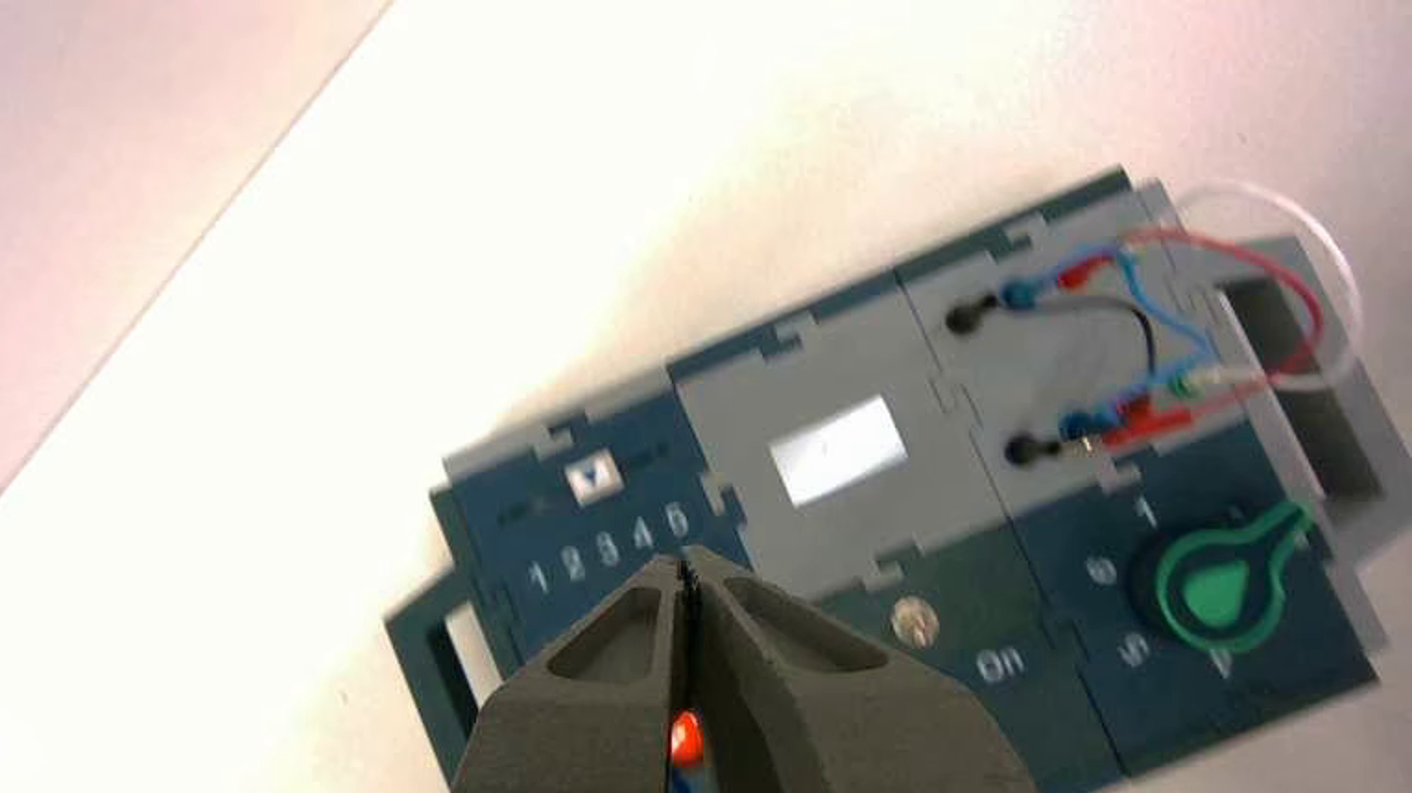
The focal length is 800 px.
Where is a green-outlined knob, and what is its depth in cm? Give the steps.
Pixel: (1208, 589)
Edge pixels: (1213, 528), (1248, 650)
Span in the image = √((1248 - 1213)² + (650 - 528)²) = 127 px
True span ≈ 4.6 cm
Distance = focal length · true span / span in the image = 800 · 4.6 / 127 = 29.0 cm
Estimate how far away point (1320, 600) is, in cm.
30.7
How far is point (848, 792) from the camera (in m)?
0.070
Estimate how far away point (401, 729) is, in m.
0.412
